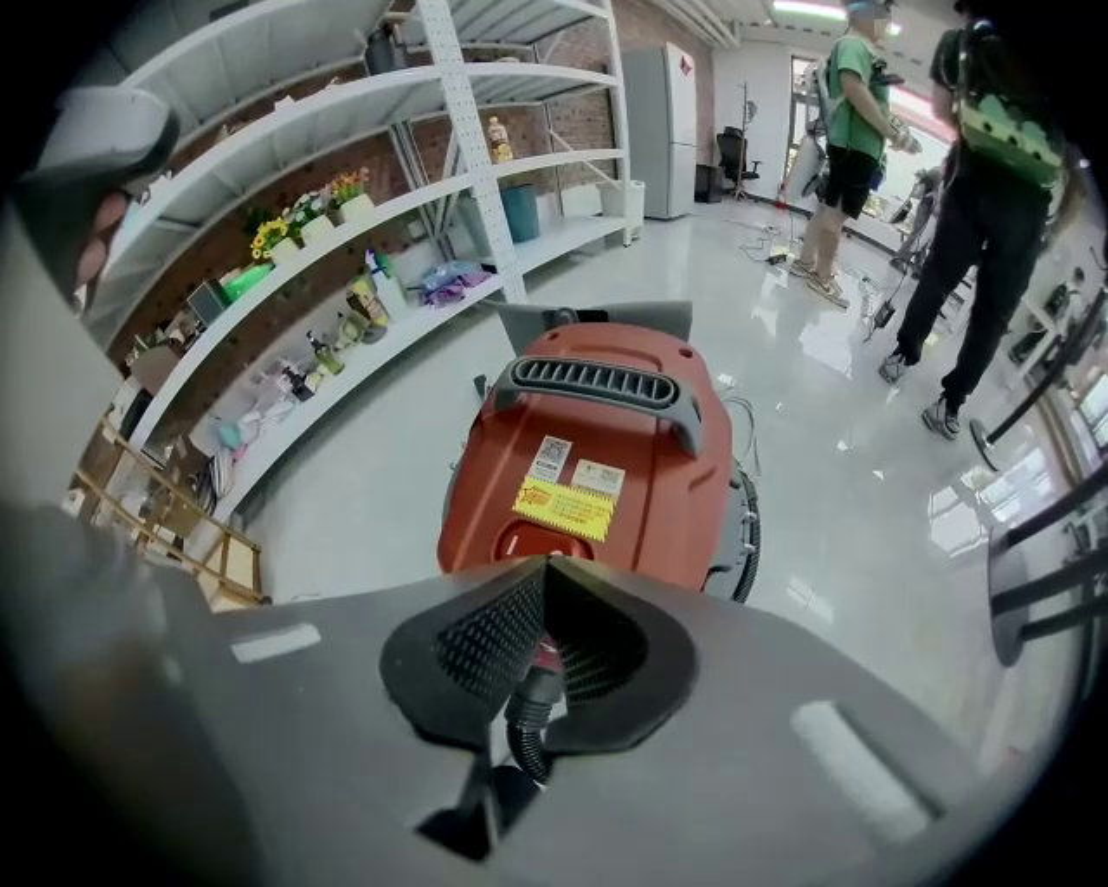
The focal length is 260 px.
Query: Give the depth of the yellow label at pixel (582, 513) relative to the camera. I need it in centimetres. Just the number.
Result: 14.6
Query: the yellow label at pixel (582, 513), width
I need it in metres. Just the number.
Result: 0.025
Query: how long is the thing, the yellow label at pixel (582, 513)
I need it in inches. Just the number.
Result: 2.2
